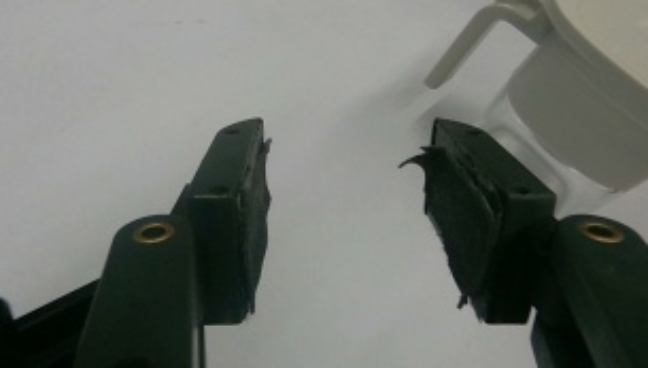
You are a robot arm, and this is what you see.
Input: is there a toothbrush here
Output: No.
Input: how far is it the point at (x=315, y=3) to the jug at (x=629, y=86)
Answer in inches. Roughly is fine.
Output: Roughly 8 inches.
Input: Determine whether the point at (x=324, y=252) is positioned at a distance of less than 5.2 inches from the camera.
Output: No.
